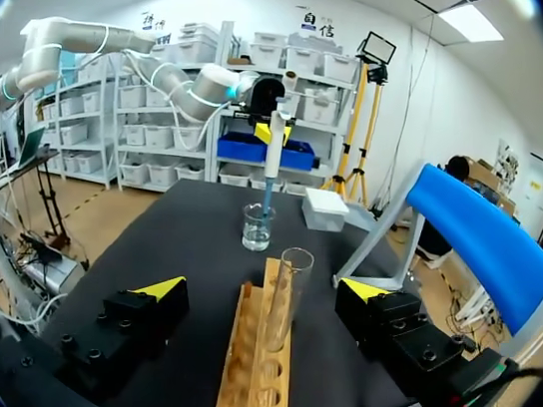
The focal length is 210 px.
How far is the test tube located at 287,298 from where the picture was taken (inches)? About 5.3 inches from the camera.
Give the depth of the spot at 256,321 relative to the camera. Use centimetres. Roughly 26.5 centimetres from the viewpoint.
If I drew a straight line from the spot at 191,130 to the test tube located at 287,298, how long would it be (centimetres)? Estimated: 189.3 centimetres.
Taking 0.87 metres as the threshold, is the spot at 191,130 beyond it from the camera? yes
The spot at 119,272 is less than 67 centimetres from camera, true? yes
